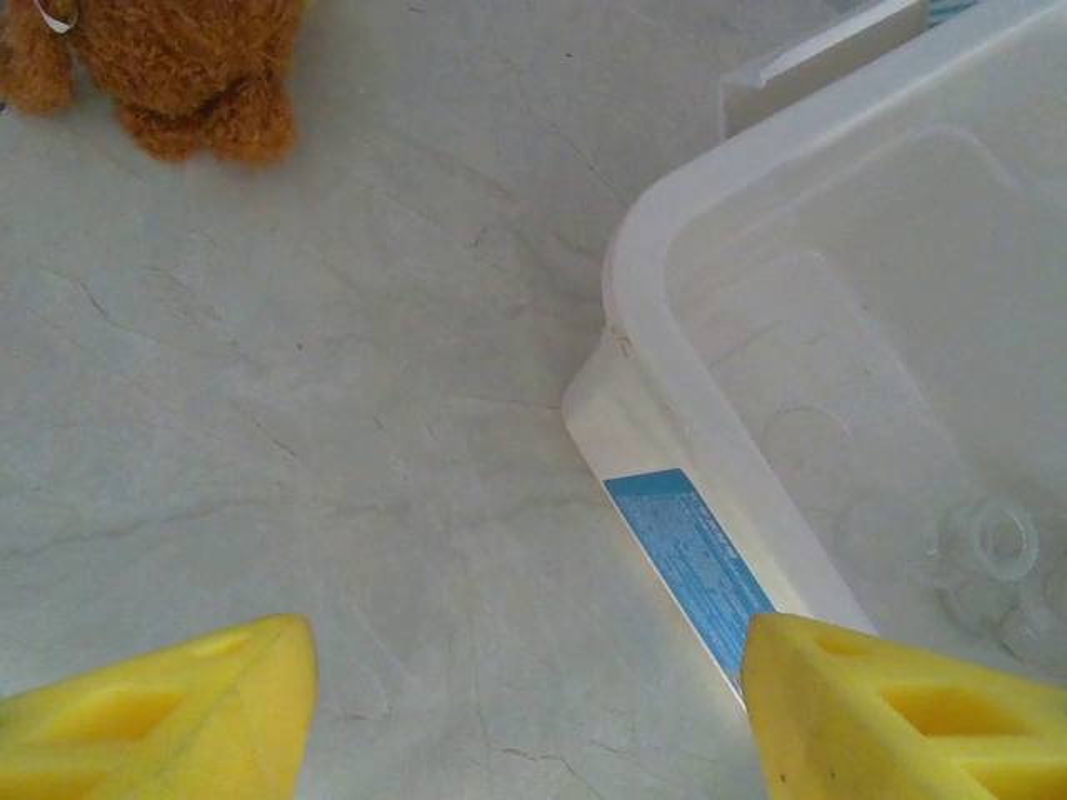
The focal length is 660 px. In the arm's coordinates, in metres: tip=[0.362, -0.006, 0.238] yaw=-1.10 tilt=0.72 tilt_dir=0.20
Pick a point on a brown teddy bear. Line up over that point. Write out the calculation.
Brown teddy bear: at (167, 65)
Spot straight below the gripper: (418, 586)
Offset right in the image ≈ -0.111 m
Offset up in the image ≈ 0.206 m
Image right, in the arm's axes = (cos(yaw), sin(yaw)) = (cos(-1.10), sin(-1.10)) = (0.454, -0.891)
Image up, in the arm's axes = (-sin(yaw), cos(yaw)) = (0.891, 0.454)
Move = offset right × image right + offset up × image up = -0.111 × (0.454, -0.891) + 0.206 × (0.891, 0.454) = (0.133, 0.192) m
Target = tip + move = (0.362, -0.006) + (0.133, 0.192) = (0.495, 0.186) m
Length of the move = √(0.133² + 0.192²) = 0.234 m
Lined up before the move (within 0.02 m)? 0.234 ≥ 0.02, so no
